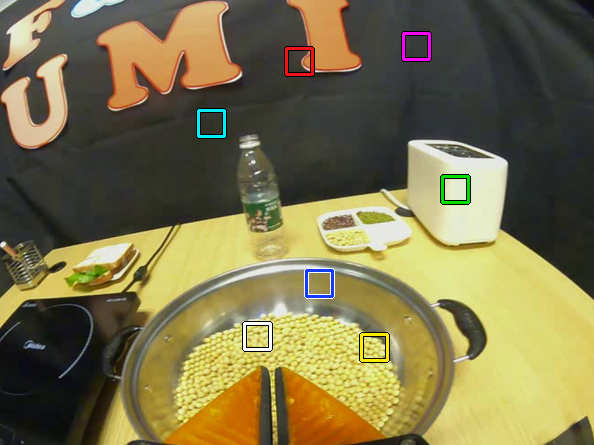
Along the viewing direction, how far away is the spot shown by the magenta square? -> 67.0 cm.
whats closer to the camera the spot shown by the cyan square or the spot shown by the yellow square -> The spot shown by the yellow square.
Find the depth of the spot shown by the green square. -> 41.5 cm.
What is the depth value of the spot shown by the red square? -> 66.4 cm.
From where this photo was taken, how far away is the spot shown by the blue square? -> 33.3 cm.
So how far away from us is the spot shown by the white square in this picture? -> 30.5 cm.
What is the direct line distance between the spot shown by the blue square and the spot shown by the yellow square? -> 10.7 cm.
